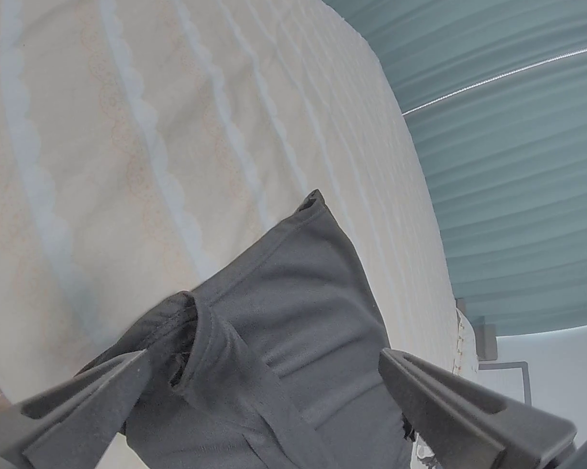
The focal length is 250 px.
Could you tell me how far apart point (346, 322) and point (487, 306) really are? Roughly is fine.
1.92 m
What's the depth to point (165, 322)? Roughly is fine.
0.13 m
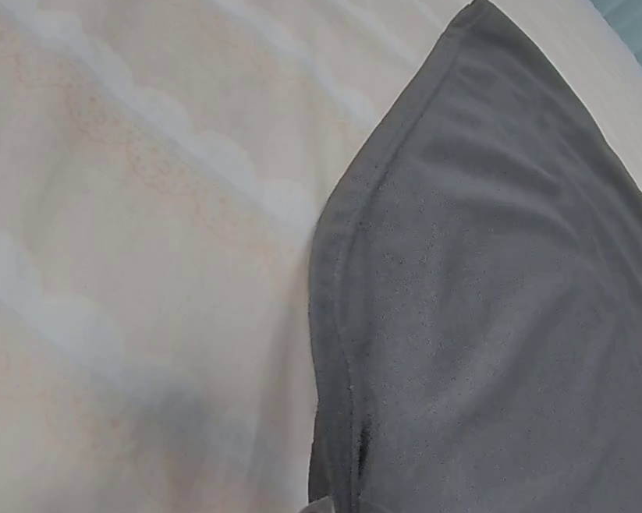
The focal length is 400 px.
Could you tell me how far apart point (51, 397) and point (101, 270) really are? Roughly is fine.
0.04 m
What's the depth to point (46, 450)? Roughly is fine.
0.09 m
